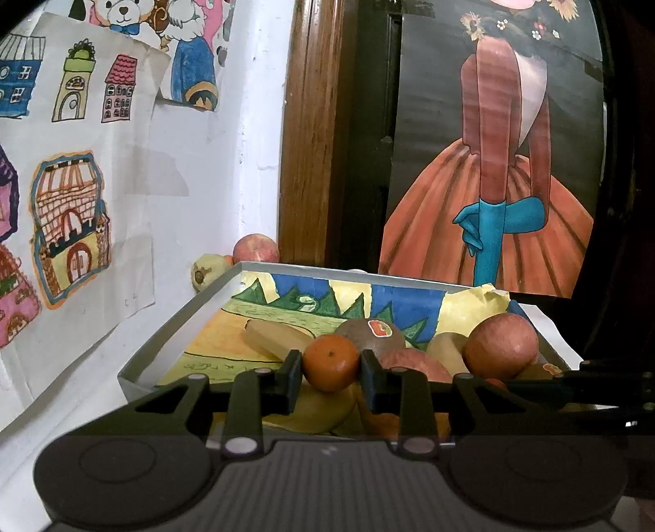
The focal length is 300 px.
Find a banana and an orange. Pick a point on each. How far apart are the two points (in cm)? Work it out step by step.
Banana: at (274, 338), depth ~ 23.9 cm
Orange: at (330, 362), depth ~ 14.0 cm
Difference across the image ~ 4.5 cm
Depth difference = 23.9 - 14.0 = 9.9 cm
Distance = sqrt(difference across the image**2 + depth difference**2) = sqrt(4.5**2 + 9.9**2) = 10.9 cm
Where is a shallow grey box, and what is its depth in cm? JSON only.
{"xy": [176, 317], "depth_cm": 24.3}
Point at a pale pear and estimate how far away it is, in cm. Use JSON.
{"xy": [446, 346], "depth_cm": 23.8}
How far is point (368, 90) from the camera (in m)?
0.541
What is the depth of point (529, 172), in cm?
55.9
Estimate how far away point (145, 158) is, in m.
0.225
